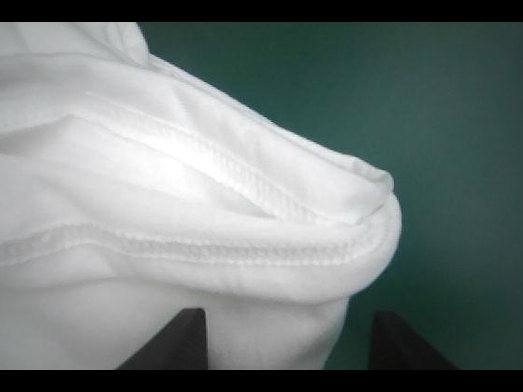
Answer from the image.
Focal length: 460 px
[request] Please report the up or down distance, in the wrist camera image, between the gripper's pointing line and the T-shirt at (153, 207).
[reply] 1.3 inches up.
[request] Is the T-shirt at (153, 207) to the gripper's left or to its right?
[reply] Left.
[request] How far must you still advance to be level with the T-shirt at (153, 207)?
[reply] 0.6 inches.
